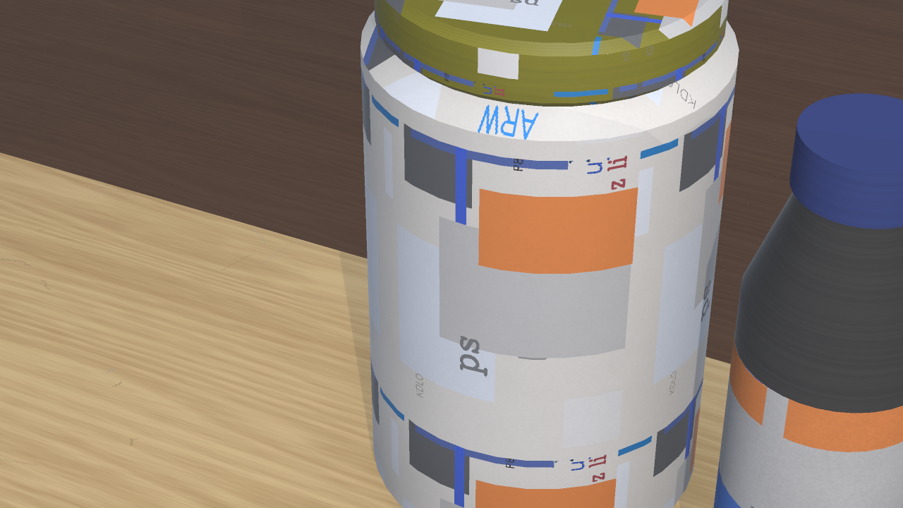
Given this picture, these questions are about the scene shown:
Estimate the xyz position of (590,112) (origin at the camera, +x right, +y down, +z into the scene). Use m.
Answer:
(0.029, -0.029, 0.369)

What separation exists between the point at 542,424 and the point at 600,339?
27 mm

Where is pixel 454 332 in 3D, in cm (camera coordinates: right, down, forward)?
(0.1, 1.8, 40.5)

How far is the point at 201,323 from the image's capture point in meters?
0.52

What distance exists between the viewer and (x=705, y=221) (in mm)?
403

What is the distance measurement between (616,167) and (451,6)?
1.89 inches

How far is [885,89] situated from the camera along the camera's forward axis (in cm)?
227.8

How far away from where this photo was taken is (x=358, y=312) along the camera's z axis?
20.76 inches

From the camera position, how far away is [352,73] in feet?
7.58

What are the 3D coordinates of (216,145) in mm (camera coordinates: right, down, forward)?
(-284, -131, 2168)

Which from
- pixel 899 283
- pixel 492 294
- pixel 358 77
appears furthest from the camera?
pixel 358 77

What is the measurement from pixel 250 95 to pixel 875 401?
194.0 centimetres

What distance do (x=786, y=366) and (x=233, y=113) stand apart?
1.90 meters

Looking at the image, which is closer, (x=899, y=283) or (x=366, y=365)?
(x=899, y=283)

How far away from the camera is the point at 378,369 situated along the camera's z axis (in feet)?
1.44

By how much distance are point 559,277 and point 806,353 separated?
0.06 m

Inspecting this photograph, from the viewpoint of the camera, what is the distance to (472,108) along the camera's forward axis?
0.37 meters

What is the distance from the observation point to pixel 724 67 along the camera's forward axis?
38.9 centimetres

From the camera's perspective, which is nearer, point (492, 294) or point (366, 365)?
point (492, 294)

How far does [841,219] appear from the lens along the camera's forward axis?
0.35 meters

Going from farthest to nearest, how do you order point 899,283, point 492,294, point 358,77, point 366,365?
point 358,77
point 366,365
point 492,294
point 899,283

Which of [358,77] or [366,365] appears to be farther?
[358,77]

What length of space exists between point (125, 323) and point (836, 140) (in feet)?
0.80
